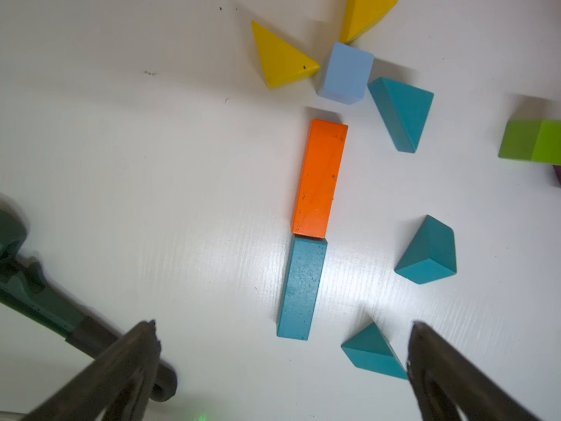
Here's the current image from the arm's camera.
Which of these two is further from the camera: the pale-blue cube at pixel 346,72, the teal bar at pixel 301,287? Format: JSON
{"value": "teal bar"}
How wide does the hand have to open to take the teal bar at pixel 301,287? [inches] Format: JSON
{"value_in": 1.2}
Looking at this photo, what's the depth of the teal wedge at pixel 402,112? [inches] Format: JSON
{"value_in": 7.3}
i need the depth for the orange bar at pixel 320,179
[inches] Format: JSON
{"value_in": 8.2}
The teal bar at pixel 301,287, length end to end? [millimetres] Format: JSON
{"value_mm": 90}
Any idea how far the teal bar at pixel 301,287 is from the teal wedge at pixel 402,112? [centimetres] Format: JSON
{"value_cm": 15.4}
